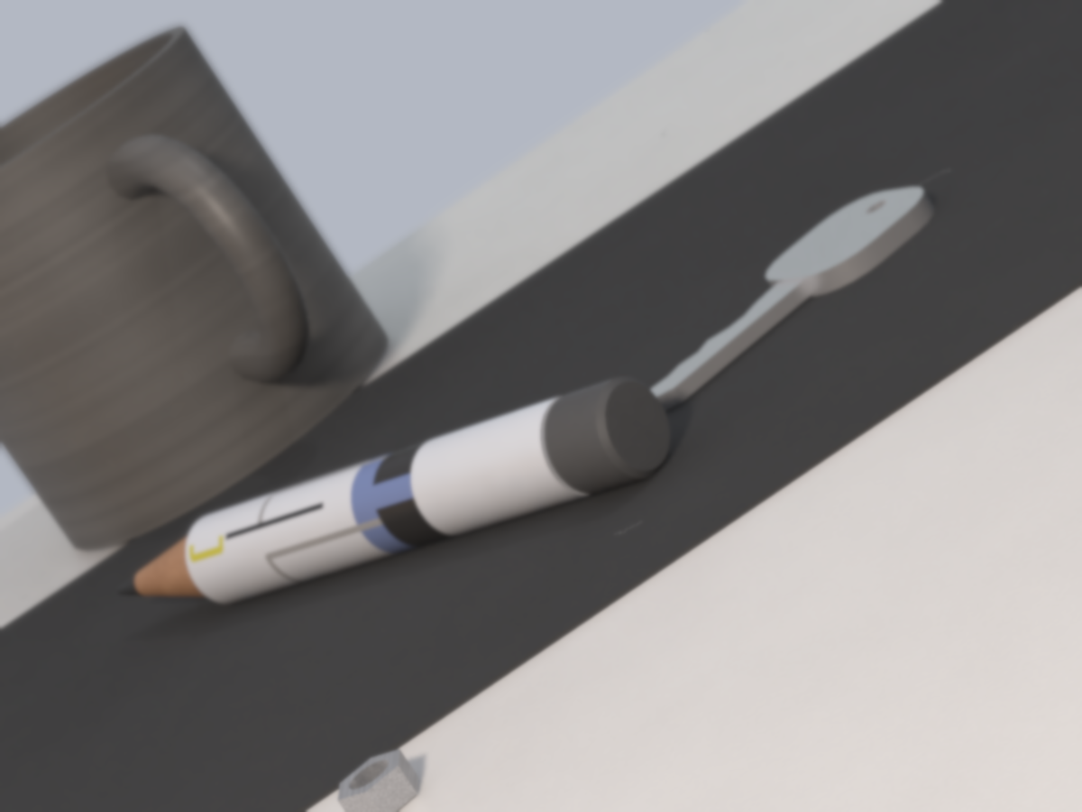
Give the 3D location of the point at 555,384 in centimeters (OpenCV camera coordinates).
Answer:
(0.3, -0.4, 55.4)

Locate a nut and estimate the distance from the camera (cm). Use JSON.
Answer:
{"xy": [380, 785], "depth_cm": 41.4}

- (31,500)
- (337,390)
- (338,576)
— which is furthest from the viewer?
(31,500)

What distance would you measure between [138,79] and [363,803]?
0.791 ft

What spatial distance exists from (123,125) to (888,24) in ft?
0.540

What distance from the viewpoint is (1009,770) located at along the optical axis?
0.325m

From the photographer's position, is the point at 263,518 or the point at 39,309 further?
the point at 39,309

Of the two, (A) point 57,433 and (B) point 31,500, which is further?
(B) point 31,500

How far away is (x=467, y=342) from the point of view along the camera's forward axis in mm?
619

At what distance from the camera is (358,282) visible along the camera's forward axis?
28.97 inches

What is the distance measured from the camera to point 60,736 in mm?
536

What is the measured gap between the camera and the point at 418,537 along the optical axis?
0.505 meters

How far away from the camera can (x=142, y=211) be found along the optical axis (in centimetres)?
61.4

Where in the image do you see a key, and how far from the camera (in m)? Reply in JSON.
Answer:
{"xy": [809, 275], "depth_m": 0.510}

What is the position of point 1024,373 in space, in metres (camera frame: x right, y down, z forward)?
(0.066, -0.004, 0.426)

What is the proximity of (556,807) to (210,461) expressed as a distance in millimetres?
251

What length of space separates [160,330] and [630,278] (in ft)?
0.318

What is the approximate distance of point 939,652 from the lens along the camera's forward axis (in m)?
0.361

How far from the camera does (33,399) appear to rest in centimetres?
62.6
